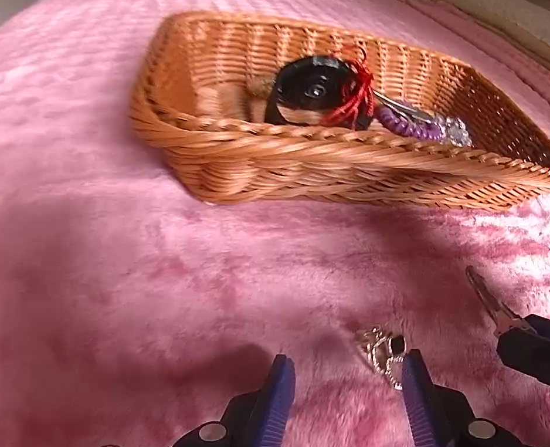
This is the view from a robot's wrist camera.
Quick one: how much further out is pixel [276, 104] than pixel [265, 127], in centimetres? 6.2cm
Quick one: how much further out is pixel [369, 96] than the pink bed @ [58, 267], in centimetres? 6.0cm
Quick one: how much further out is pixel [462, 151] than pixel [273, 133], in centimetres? 2.4cm
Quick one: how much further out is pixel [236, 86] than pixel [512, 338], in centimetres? 15.1cm
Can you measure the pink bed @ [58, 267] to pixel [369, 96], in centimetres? 18.9cm
